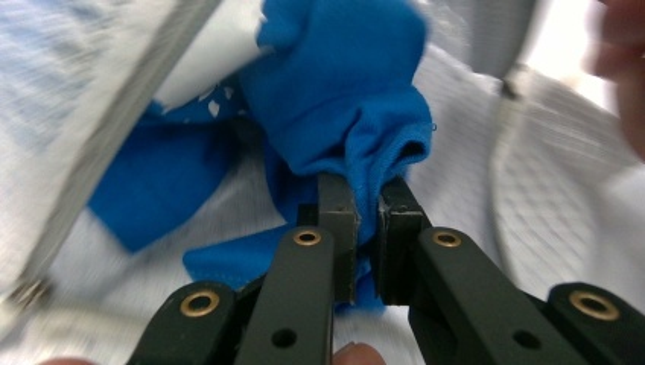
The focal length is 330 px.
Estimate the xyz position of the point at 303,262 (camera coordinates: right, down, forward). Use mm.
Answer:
(-3, 16, 65)

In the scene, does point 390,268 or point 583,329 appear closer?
point 583,329

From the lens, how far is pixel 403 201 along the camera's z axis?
0.268ft

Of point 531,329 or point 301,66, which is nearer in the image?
point 531,329

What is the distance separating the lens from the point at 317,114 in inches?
4.14

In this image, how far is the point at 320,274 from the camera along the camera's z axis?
0.062 meters

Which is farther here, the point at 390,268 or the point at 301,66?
the point at 301,66

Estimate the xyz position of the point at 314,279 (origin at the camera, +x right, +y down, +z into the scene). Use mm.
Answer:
(-1, 18, 61)

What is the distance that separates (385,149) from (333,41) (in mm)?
50

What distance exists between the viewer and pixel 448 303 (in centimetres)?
5.8

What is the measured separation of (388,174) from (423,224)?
2.0cm

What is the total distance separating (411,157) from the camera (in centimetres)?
9.4

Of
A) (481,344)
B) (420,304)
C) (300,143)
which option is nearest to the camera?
(481,344)

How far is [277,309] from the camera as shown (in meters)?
0.053

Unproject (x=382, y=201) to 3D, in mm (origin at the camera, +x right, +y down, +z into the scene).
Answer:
(15, 5, 83)

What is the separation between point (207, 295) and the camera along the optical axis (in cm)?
5.9

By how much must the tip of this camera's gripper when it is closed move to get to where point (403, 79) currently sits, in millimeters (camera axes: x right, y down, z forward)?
(19, -43, 4)

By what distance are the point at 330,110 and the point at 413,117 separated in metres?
0.025

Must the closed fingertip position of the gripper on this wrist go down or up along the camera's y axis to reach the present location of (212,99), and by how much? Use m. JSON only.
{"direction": "up", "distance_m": 0.041}

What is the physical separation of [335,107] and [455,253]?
0.058m

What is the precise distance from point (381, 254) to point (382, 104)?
0.147 feet

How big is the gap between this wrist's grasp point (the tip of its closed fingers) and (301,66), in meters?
0.051

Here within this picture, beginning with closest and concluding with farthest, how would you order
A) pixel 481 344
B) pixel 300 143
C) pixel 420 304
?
pixel 481 344 < pixel 420 304 < pixel 300 143

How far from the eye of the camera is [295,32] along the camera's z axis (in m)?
0.113

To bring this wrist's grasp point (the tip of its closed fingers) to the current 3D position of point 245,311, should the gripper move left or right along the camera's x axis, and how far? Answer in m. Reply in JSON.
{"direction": "left", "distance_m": 0.025}

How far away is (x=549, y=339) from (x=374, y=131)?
63 mm

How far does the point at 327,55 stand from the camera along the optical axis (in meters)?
0.118
